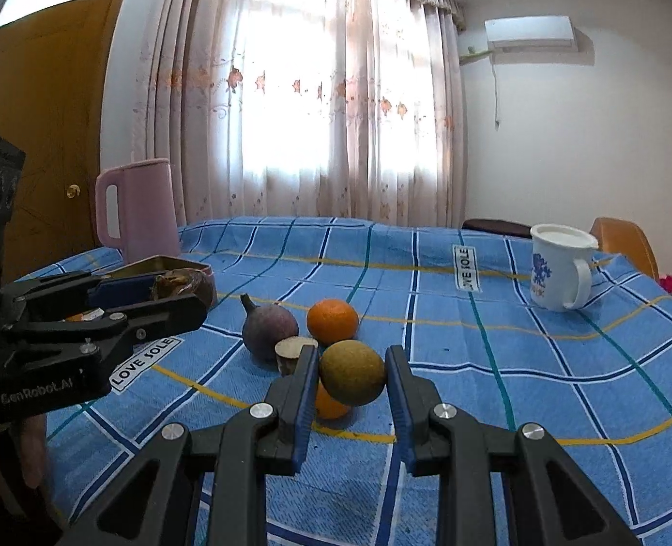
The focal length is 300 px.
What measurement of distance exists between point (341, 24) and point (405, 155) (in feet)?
3.276

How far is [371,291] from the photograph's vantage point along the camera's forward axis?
1.256 ft

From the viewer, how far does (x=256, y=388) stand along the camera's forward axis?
0.211 metres

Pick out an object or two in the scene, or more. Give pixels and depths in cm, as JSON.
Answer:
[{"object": "pink jug", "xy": [138, 208], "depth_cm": 49.6}, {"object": "small olive-brown round fruit", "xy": [352, 370], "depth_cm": 10.5}, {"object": "stem", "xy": [248, 304], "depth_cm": 24.3}]

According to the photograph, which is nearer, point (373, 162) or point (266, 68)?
point (266, 68)

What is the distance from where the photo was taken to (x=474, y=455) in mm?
56

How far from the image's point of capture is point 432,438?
0.069 meters

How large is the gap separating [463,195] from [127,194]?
2.486 metres

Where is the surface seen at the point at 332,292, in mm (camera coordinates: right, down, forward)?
(-5, 25, 381)

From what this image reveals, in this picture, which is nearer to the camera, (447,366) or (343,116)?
(447,366)

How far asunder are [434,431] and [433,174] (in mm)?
2278

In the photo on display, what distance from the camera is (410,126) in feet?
6.157

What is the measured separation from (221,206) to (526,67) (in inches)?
101.10

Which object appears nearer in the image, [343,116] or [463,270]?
[463,270]

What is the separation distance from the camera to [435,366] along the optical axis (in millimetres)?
225

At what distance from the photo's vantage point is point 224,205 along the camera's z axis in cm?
121.5

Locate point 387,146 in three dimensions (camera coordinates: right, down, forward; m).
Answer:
(0.317, -0.802, 1.746)

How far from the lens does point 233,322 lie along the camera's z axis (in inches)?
12.08
